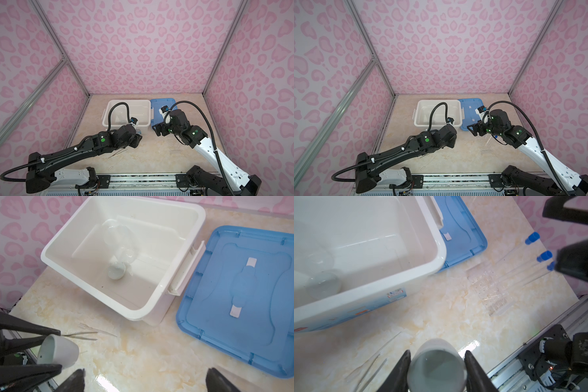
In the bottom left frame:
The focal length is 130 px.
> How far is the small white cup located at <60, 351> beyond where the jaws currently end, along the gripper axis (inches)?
approximately 2.3 inches
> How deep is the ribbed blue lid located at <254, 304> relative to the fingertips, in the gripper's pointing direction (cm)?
approximately 21.0 centimeters
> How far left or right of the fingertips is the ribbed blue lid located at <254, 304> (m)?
right 0.260 meters
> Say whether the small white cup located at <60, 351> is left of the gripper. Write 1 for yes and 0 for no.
1
